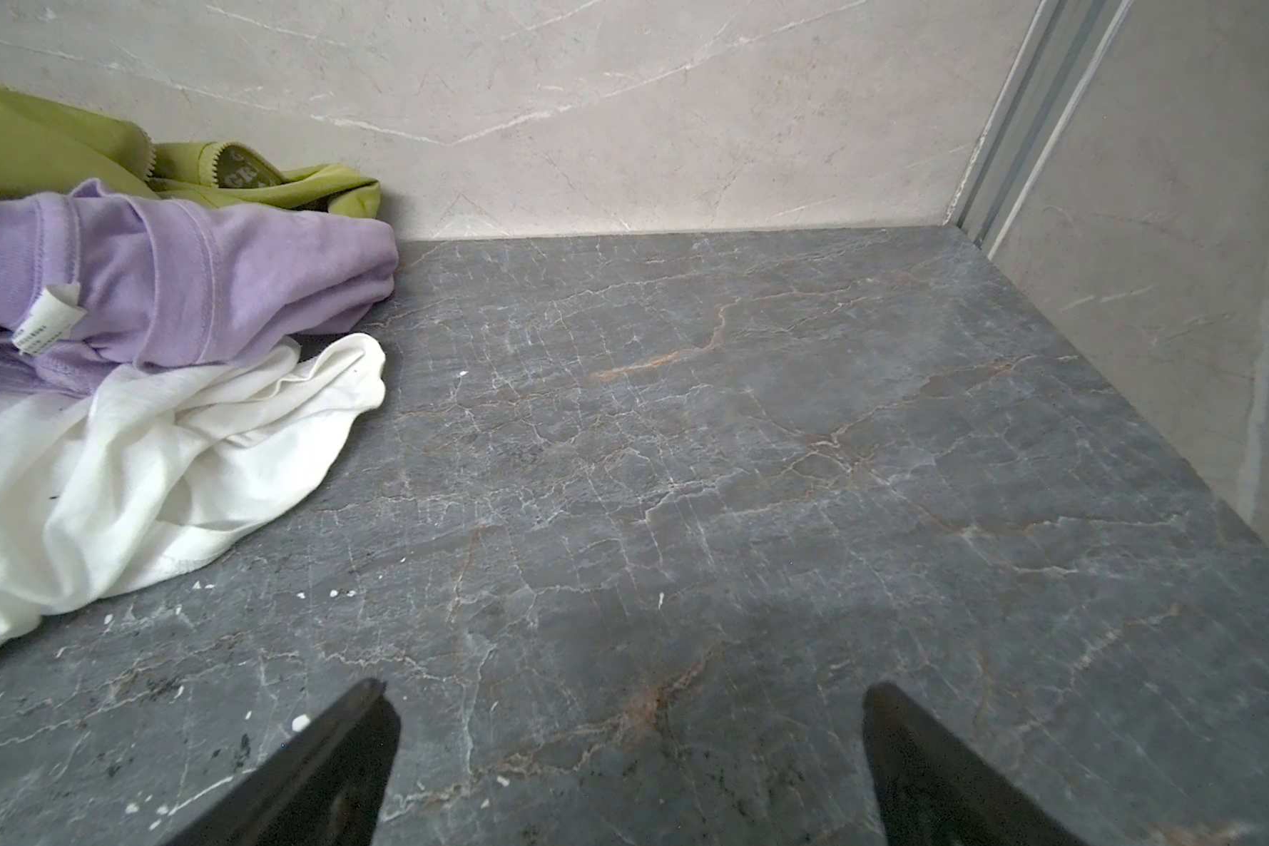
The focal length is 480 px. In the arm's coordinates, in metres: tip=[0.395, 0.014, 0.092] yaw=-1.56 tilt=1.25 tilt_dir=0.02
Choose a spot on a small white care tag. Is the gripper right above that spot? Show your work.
Small white care tag: pixel (60, 316)
Where the gripper would land: (628, 793)
Gap right in the picture ≈ -0.221 m
Gap up in the picture ≈ 0.131 m
Picture right, in the arm's axes = (cos(yaw), sin(yaw)) = (cos(-1.56), sin(-1.56)) = (0.011, -1.000)
Picture up, in the arm's axes = (-sin(yaw), cos(yaw)) = (1.000, 0.011)
Move = gap right × picture right + gap up × picture up = -0.221 × (0.011, -1.000) + 0.131 × (1.000, 0.011) = (0.129, 0.222) m
New position = tip + move = (0.395, 0.014) + (0.129, 0.222) = (0.524, 0.236) m
Length of the move = √(0.129² + 0.222²) = 0.257 m
Lined up (within 0.02 m)? 0.257 ≥ 0.02, so no
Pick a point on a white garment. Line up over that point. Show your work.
White garment: pixel (122, 483)
Where the gripper would land: (628, 793)
Gap right in the picture ≈ -0.205 m
Gap up in the picture ≈ 0.093 m
Picture right, in the arm's axes = (cos(yaw), sin(yaw)) = (cos(-1.56), sin(-1.56)) = (0.011, -1.000)
Picture up, in the arm's axes = (-sin(yaw), cos(yaw)) = (1.000, 0.011)
Move = gap right × picture right + gap up × picture up = -0.205 × (0.011, -1.000) + 0.093 × (1.000, 0.011) = (0.091, 0.206) m
New position = tip + move = (0.395, 0.014) + (0.091, 0.206) = (0.486, 0.220) m
Length of the move = √(0.091² + 0.206²) = 0.225 m
Lined up to begin with (within 0.02 m)? 0.225 ≥ 0.02, so no
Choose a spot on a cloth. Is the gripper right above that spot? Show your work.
Cloth: pixel (197, 283)
Where the gripper would land: (628, 793)
Gap right in the picture ≈ -0.198 m
Gap up in the picture ≈ 0.172 m
Picture right, in the arm's axes = (cos(yaw), sin(yaw)) = (cos(-1.56), sin(-1.56)) = (0.011, -1.000)
Picture up, in the arm's axes = (-sin(yaw), cos(yaw)) = (1.000, 0.011)
Move = gap right × picture right + gap up × picture up = -0.198 × (0.011, -1.000) + 0.172 × (1.000, 0.011) = (0.170, 0.200) m
New position = tip + move = (0.395, 0.014) + (0.170, 0.200) = (0.565, 0.214) m
Length of the move = √(0.170² + 0.200²) = 0.262 m
Lined up (within 0.02 m)? 0.262 ≥ 0.02, so no
